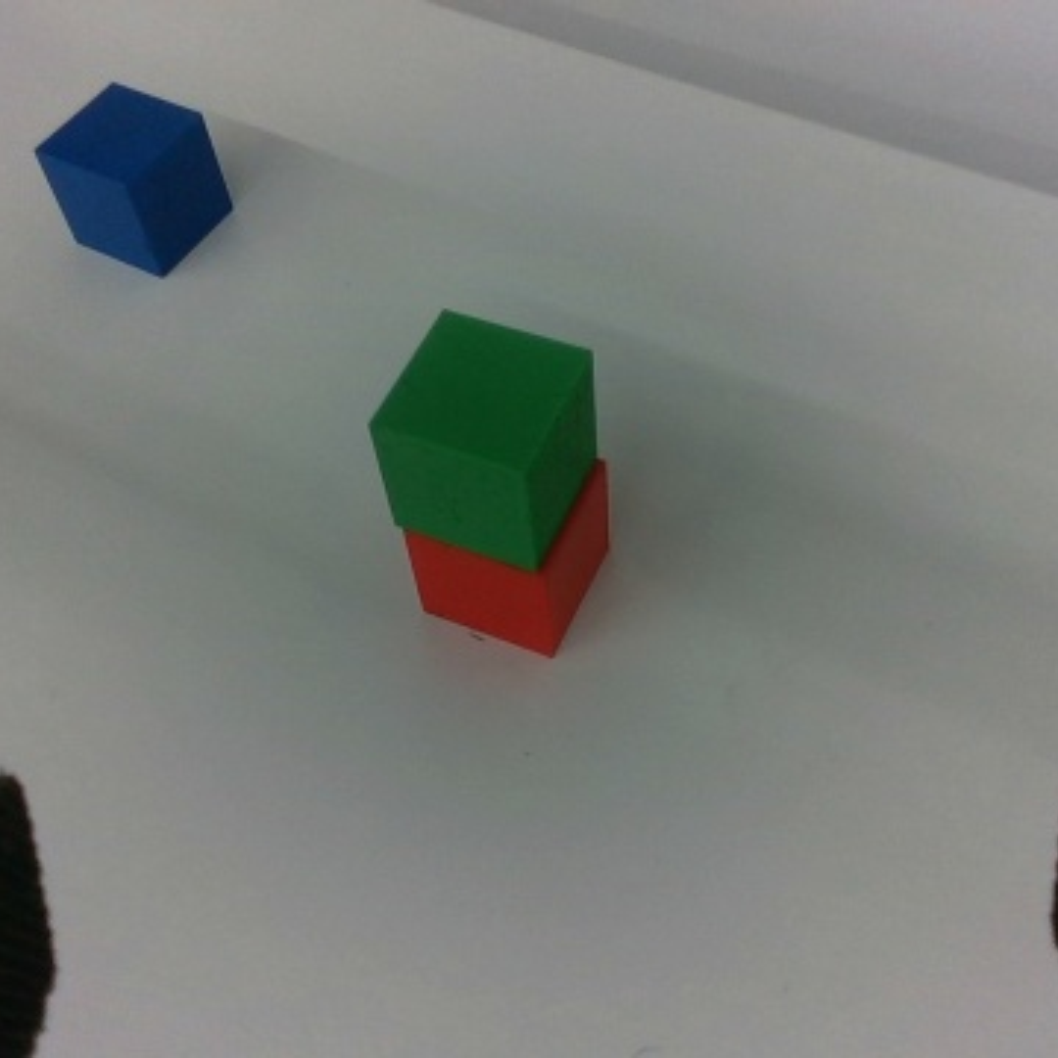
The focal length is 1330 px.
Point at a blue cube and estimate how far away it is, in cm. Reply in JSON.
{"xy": [139, 177], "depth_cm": 53.2}
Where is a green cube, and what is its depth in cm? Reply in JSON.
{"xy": [483, 430], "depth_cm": 37.8}
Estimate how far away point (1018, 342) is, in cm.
50.8
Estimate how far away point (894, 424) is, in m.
0.49
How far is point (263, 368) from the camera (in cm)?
52.2
